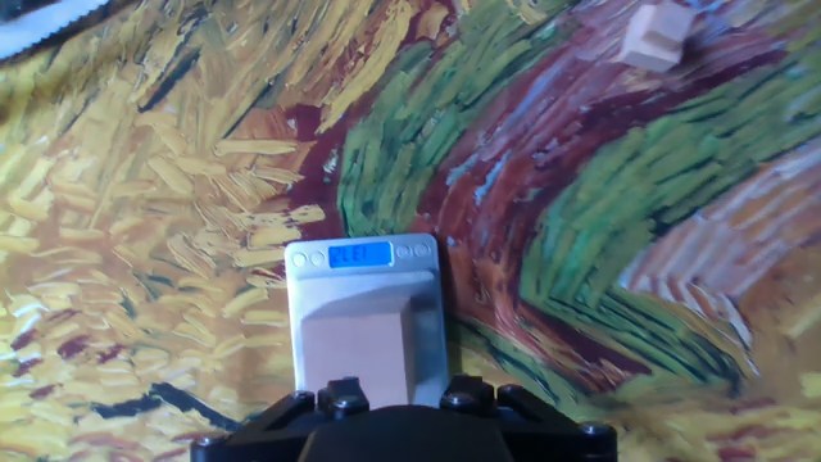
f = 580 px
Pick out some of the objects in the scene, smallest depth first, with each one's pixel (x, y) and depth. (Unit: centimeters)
- beige wooden block: [372, 340], 32.0 cm
- silver digital scale: [370, 309], 33.5 cm
- beige wooden block: [636, 51], 34.9 cm

